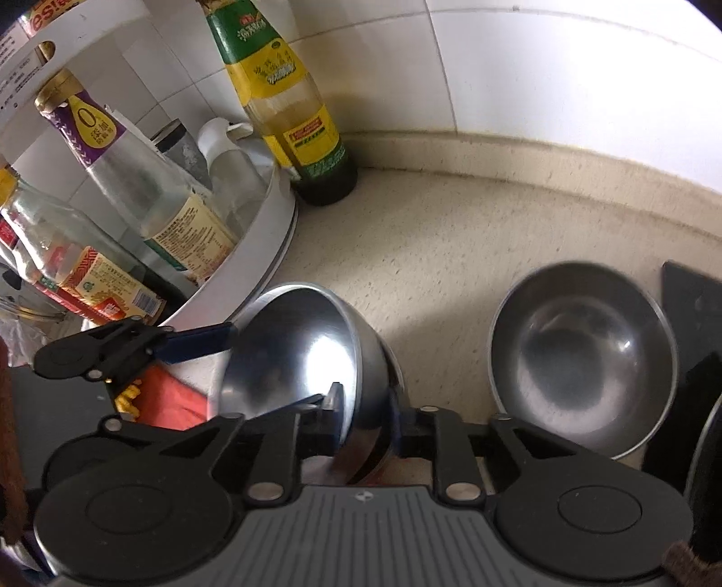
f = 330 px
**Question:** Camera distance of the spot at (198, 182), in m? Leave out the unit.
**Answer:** 0.343

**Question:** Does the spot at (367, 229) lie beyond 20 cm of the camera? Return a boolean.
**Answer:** True

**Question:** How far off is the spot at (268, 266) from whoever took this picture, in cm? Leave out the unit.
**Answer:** 30.4

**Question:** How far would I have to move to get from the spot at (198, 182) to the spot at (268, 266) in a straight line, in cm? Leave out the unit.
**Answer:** 15.7

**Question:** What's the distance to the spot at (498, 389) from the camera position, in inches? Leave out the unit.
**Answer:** 5.9

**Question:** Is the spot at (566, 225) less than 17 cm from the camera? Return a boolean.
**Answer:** False

